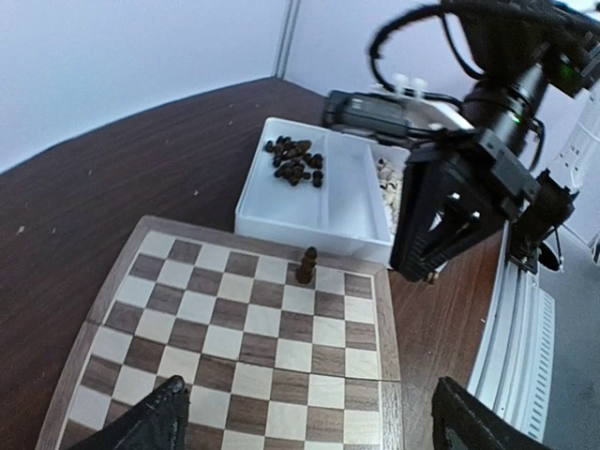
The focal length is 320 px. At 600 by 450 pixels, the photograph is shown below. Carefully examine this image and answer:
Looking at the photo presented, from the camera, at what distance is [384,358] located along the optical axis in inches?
10.64

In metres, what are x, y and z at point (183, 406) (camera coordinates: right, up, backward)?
(-0.042, -0.057, -0.089)

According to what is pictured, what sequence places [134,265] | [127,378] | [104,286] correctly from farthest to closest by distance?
[134,265]
[104,286]
[127,378]

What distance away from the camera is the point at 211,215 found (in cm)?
38.7

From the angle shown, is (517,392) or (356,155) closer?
(517,392)

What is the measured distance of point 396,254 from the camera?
8.62 inches

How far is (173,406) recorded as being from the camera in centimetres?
8.2

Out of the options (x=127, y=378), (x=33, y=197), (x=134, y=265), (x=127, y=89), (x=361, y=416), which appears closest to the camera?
(x=127, y=378)

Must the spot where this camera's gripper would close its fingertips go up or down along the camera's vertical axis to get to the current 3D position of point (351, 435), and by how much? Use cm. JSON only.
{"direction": "down", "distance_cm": 10.5}

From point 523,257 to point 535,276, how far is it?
0.040 metres

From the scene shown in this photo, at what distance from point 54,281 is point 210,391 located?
21.4 centimetres

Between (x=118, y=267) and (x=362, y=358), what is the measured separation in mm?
248

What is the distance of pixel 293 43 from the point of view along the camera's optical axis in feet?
2.689

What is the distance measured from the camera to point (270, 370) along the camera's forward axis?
24.1 centimetres

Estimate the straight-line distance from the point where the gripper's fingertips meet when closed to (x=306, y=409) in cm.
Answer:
15.5

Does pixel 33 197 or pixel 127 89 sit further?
pixel 127 89

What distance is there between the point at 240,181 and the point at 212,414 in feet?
1.062

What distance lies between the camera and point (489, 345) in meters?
0.332

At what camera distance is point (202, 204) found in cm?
39.6

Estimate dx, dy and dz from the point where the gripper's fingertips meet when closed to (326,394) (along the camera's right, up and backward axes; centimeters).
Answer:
(1.4, -7.7, -14.3)

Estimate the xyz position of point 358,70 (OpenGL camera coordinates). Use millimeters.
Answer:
(133, 438, -761)

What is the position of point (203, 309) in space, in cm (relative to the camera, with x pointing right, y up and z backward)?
(-9.4, -6.7, -26.6)

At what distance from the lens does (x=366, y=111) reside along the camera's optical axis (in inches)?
6.97

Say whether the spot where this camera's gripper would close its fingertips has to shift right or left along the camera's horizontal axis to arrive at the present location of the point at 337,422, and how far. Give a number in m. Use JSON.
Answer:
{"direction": "right", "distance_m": 0.022}

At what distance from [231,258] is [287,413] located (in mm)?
163

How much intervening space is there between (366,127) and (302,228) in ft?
0.584

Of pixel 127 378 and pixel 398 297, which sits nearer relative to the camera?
pixel 127 378
